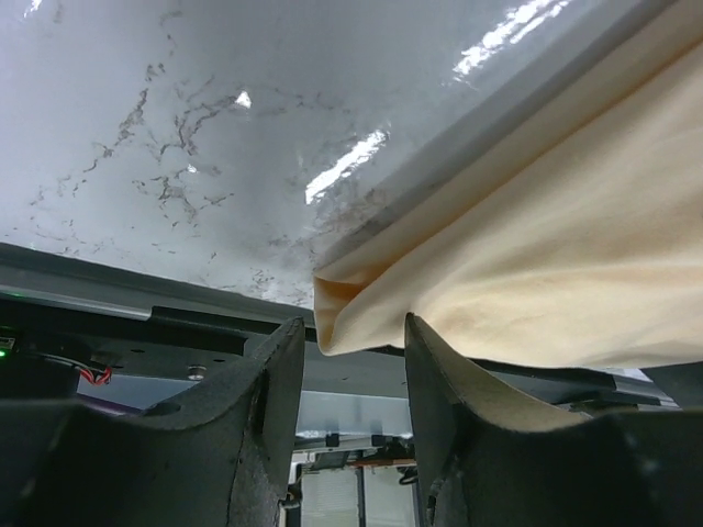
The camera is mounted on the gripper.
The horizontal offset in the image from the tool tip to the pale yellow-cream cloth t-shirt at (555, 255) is 59 mm right.
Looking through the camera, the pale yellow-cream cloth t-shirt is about 124 mm away.
